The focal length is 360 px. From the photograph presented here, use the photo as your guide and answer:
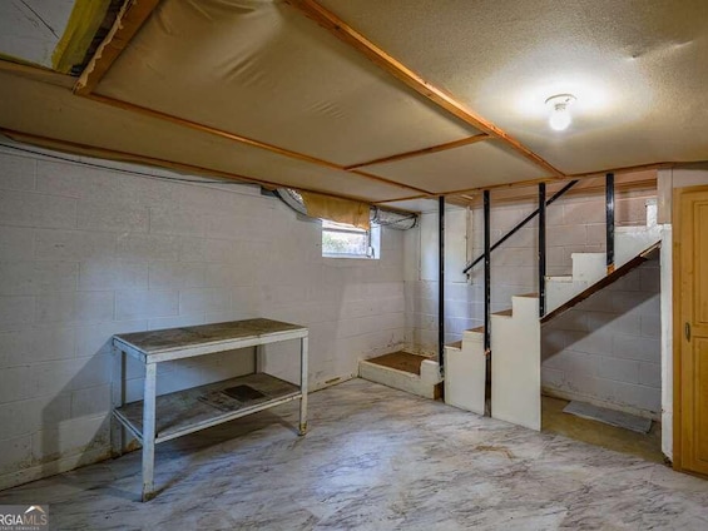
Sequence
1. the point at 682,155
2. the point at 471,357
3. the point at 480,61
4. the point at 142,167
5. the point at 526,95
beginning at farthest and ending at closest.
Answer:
the point at 471,357 > the point at 142,167 > the point at 682,155 > the point at 526,95 > the point at 480,61

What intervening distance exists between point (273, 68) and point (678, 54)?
4.59 ft

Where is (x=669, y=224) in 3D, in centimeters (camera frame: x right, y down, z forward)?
(218, -28, 236)

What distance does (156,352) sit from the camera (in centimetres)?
214

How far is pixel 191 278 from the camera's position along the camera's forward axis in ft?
9.73

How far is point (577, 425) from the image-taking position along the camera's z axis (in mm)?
3006

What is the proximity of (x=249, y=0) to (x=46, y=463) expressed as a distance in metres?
2.89

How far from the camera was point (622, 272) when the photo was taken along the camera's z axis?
286cm

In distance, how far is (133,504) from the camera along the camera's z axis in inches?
81.6

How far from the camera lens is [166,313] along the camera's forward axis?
282cm

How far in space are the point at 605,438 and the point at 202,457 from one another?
3061 millimetres

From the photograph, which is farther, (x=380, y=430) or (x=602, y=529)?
(x=380, y=430)

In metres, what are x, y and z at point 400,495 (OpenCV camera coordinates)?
(0.28, 1.36, 2.11)

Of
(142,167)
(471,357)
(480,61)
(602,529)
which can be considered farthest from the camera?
(471,357)

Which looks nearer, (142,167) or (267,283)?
(142,167)

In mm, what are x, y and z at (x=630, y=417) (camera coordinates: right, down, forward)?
(2496, 1370, 3107)

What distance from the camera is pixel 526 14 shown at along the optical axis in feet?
3.28

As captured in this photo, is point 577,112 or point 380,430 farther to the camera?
point 380,430

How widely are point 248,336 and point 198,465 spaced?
900 mm

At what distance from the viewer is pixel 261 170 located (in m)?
2.86

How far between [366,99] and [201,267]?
2089mm

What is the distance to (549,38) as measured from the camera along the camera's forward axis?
1096 millimetres

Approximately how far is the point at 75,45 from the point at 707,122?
2703 mm
